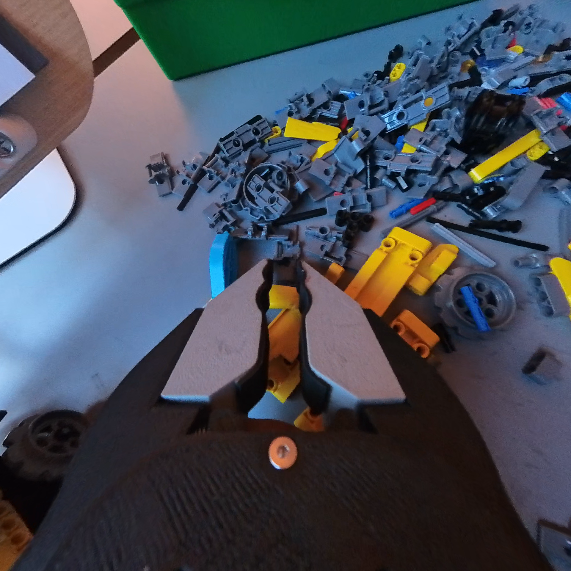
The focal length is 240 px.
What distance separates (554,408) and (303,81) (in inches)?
10.33

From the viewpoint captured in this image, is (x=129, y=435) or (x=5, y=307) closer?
(x=129, y=435)

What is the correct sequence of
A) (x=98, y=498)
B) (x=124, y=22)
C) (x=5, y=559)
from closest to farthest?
(x=98, y=498), (x=5, y=559), (x=124, y=22)

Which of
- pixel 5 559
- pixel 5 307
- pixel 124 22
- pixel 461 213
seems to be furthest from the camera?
pixel 124 22

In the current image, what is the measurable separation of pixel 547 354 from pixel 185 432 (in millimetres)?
171

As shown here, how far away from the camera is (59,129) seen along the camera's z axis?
13.2 centimetres

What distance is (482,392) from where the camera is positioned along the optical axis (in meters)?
0.13

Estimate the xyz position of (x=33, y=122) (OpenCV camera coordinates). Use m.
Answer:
(-0.131, -0.084, 0.124)

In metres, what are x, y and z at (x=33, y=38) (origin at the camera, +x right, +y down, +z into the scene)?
(-0.120, -0.117, 0.114)

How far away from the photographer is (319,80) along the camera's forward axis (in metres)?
0.19

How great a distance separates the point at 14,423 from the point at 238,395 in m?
0.19

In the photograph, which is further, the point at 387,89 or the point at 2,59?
the point at 387,89

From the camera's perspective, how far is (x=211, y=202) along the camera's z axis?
172 mm

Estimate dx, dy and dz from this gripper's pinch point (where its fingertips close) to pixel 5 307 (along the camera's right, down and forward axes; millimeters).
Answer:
(-204, 31, 22)

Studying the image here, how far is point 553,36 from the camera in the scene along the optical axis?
159 mm

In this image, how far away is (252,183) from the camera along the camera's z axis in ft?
0.51

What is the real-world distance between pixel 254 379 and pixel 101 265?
166mm

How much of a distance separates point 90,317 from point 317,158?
0.19 m

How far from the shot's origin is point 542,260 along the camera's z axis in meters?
0.13

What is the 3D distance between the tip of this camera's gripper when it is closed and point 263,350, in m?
0.08

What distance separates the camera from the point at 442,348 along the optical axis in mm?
133

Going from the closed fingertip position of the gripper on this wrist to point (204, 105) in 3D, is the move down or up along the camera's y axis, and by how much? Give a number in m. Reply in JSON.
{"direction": "up", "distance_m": 0.132}

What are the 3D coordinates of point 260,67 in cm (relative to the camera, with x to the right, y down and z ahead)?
(-2.1, -18.0, 19.8)

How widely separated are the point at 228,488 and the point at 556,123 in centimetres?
23.2

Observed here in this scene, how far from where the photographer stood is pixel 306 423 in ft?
0.42

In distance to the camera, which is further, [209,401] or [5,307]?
[5,307]

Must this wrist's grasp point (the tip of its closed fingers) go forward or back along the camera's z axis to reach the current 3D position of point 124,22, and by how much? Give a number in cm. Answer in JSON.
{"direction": "forward", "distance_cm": 8.1}
